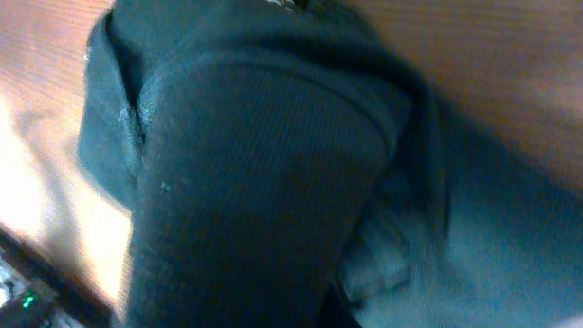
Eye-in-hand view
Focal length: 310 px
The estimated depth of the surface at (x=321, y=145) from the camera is 8 cm.
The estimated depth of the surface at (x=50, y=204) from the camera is 33 cm.
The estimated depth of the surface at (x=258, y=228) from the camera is 7 cm.
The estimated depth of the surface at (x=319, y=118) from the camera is 8 cm.
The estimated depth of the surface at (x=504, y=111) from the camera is 12 cm.
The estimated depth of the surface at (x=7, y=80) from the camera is 31 cm.
